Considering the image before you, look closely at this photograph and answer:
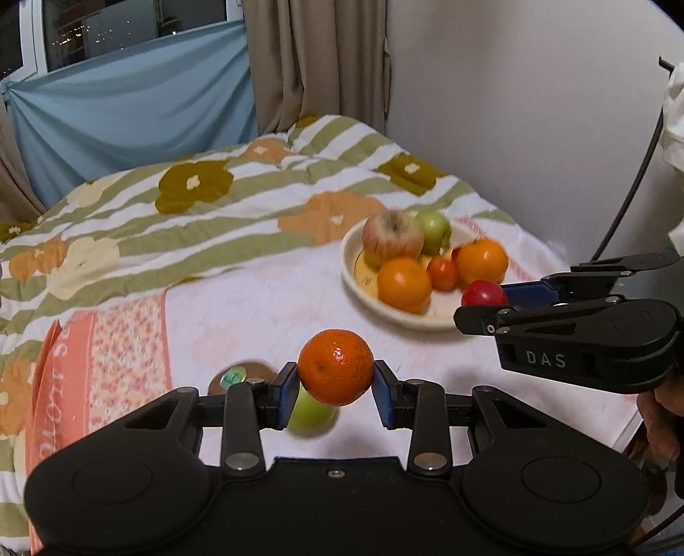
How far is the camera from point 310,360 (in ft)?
0.463

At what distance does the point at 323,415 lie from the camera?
0.781 feet

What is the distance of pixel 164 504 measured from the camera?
0.138 feet

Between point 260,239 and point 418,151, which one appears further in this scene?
point 418,151

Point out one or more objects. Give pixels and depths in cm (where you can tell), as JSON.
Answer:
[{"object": "wall", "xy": [534, 107], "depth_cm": 72.3}, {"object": "black cable", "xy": [636, 183]}, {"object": "bowl", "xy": [354, 282], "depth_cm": 33.2}, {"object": "small mandarin", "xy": [336, 366], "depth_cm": 13.6}]

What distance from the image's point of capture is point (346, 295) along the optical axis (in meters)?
0.365

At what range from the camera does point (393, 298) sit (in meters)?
0.319

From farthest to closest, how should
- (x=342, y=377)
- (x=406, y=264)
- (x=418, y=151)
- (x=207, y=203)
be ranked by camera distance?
(x=418, y=151), (x=207, y=203), (x=406, y=264), (x=342, y=377)

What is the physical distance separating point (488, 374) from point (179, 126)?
1504mm

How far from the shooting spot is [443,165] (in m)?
1.213

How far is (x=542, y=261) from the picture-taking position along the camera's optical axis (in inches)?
15.47

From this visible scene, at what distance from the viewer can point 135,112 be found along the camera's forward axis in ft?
3.348

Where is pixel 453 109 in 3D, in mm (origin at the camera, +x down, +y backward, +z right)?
(-725, -1024, 452)

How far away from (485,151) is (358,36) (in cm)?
78.0

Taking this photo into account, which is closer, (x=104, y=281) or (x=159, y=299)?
(x=159, y=299)

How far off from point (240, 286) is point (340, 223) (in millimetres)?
447

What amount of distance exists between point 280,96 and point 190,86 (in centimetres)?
43.4

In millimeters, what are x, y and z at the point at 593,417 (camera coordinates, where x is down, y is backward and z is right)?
(131, -244, 278)
